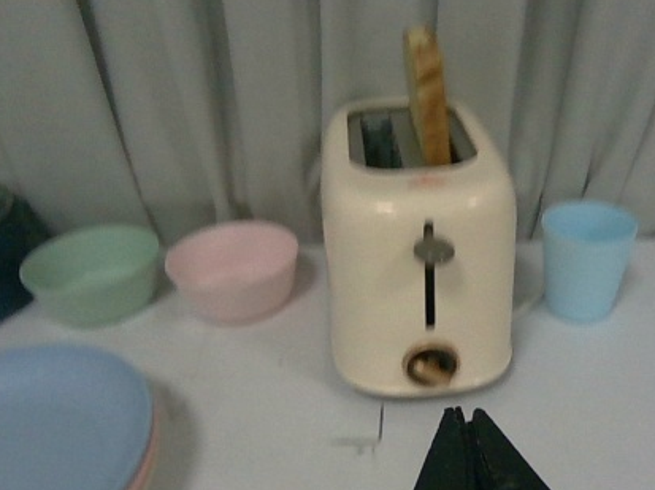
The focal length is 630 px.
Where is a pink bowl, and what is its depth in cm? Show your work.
Pixel: (219, 254)
Opposite edges: (167, 271), (294, 271)
Span in the image = 294 - 167 = 127 px
Physical span ≈ 11.0 cm
Depth = focal length × physical span / span in the image = 630 × 11.0 / 127 = 54.6 cm
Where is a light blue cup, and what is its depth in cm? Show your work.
Pixel: (593, 230)
Opposite edges: (589, 200), (589, 321)
Span in the image = 321 - 200 = 121 px
Physical span ≈ 10.4 cm
Depth = focal length × physical span / span in the image = 630 × 10.4 / 121 = 54.1 cm
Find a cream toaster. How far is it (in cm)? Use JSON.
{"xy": [416, 232], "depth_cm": 38.5}
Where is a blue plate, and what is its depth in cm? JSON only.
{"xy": [11, 449], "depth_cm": 42.0}
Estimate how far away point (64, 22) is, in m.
0.506
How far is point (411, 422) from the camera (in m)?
0.440
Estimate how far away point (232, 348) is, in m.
0.522
